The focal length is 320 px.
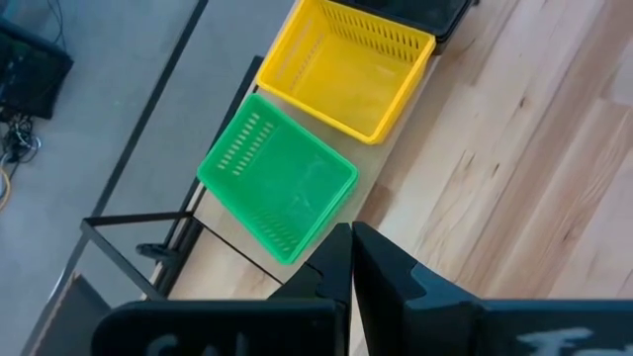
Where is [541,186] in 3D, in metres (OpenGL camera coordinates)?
(0.228, -0.005, -0.325)

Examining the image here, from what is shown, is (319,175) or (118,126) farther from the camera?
(118,126)

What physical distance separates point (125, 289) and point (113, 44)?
1.554 m

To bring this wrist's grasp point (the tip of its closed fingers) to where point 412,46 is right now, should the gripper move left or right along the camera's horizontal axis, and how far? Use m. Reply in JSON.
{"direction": "right", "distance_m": 0.080}

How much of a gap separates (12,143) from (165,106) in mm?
1462

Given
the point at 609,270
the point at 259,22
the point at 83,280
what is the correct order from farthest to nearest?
the point at 83,280
the point at 259,22
the point at 609,270

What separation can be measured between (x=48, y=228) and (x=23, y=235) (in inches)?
10.66

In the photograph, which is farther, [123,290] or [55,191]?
[55,191]

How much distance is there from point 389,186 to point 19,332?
266.3 cm

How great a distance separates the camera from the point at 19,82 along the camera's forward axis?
2047 millimetres

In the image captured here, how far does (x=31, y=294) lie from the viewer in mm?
1980

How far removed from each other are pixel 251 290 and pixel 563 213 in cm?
37.1

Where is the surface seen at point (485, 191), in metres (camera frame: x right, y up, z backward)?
(0.179, -0.010, -0.344)

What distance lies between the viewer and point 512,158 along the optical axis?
33.9cm

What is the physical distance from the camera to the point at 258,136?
0.373 meters

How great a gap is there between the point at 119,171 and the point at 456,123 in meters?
1.984

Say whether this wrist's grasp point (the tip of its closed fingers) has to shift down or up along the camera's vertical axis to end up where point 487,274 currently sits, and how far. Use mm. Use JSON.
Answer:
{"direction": "down", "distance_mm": 77}

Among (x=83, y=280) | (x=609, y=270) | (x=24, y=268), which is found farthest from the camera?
(x=24, y=268)

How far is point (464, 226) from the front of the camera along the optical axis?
34.6cm

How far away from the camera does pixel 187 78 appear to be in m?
1.756

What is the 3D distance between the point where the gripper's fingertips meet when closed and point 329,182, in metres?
0.258

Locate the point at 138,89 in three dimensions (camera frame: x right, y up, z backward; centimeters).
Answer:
(-108.0, 55.2, -190.0)

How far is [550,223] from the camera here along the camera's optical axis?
1.040 feet

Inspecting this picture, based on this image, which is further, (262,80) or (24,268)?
(24,268)

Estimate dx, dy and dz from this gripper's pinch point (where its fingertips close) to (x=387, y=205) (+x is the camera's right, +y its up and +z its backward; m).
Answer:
(0.070, -0.009, -0.272)

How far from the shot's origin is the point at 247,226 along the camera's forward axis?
1.046 ft

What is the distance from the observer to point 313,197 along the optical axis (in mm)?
374
